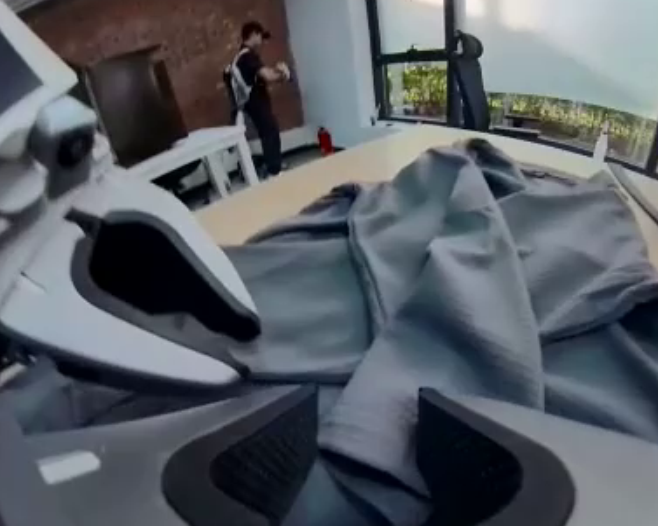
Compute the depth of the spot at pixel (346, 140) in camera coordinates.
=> 288.9 cm.
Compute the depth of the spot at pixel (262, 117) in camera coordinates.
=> 223.5 cm.
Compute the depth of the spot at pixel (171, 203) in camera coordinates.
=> 13.2 cm.
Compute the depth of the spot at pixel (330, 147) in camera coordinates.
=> 248.5 cm.
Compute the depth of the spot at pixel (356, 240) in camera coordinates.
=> 23.6 cm.
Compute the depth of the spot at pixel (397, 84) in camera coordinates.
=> 234.1 cm.
